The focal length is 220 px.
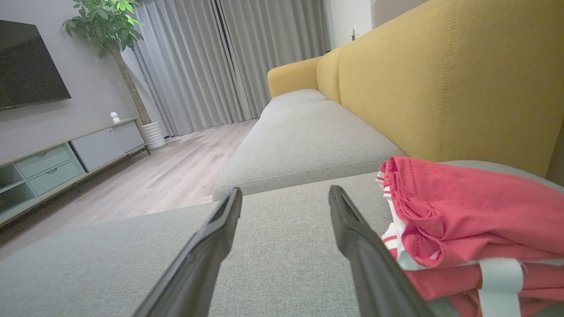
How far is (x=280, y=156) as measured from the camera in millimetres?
638

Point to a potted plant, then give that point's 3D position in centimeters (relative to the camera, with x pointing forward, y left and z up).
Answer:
(109,31), at (247.3, 205.3, 172.5)

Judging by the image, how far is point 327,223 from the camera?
28.9cm

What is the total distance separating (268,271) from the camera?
23.6cm

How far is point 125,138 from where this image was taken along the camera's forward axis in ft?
8.092

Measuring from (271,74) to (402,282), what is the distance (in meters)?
2.858

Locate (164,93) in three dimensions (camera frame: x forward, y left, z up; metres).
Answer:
(3.531, 1.945, 1.360)

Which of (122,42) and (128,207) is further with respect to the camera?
(122,42)

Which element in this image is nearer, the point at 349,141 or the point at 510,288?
the point at 510,288

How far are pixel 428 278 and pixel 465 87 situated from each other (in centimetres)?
44.4

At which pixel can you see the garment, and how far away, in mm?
(462, 211), 173 mm

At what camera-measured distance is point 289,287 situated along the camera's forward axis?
21.3 cm

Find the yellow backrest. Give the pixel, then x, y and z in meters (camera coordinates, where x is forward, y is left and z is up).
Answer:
[441,79], at (0.441, -0.331, 0.202)

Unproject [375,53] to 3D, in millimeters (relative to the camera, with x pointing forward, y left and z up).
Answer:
(736, -320, 421)

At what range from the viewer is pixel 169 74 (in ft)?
11.207

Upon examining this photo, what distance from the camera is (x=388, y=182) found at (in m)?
0.249

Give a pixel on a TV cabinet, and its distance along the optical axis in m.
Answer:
(66, 158), 1.800 m

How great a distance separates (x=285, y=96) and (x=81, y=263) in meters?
2.171

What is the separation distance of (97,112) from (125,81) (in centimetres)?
59.0

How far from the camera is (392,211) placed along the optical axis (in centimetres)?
23.1

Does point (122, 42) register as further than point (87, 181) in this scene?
Yes
